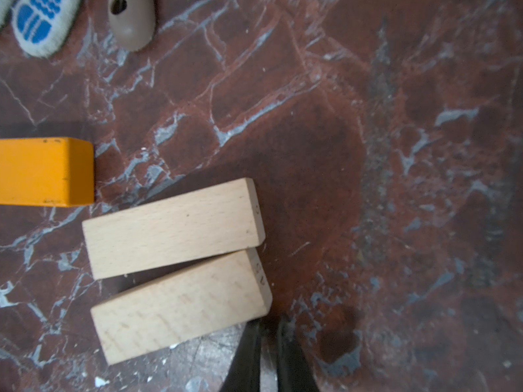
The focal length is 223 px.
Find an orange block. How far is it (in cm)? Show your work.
Pixel: (24, 170)
Edge pixels: (29, 138), (30, 205)
Apparent size = √((30 − 29)² + (205 − 138)²) = 67 px
Actual size ≈ 2.8 cm
Distance from the camera = focal length × actual size / apparent size = 223 × 2.8 / 67 = 9.3 cm
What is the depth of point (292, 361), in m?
0.068
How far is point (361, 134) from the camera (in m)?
0.090
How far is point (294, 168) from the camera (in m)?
0.095
